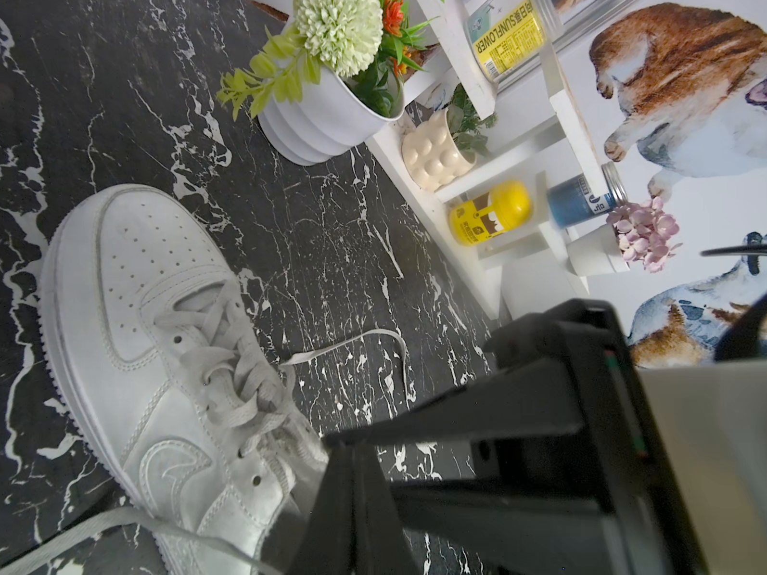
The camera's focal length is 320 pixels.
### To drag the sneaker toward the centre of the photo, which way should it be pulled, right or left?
Right

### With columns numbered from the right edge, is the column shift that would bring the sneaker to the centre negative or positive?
Negative

